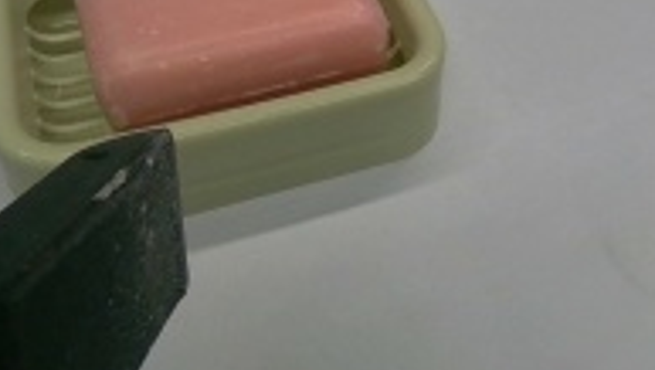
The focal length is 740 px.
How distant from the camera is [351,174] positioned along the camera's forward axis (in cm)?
22.0

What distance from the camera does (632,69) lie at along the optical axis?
243mm

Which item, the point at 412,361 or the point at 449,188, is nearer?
the point at 412,361

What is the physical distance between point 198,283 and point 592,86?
0.461 ft

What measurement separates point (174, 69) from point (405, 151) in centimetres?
7.2

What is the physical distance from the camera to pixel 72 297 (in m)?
0.074

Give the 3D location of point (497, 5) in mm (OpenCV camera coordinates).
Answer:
(61, -65, 258)

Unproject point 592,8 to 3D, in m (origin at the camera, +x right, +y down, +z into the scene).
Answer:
(0.097, -0.065, 0.258)

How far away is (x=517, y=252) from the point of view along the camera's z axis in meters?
0.206

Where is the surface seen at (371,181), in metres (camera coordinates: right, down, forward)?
(0.013, -0.001, 0.218)

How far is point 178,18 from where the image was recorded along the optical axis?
0.190m

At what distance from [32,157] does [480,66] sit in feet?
0.454

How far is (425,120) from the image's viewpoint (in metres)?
0.215

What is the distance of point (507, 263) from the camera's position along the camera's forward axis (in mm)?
204

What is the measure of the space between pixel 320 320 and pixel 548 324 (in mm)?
60

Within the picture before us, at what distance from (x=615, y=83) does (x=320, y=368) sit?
137mm

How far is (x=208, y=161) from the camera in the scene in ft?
0.644

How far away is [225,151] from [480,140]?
0.262 ft

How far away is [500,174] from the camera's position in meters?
0.220

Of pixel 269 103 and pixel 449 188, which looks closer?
pixel 269 103
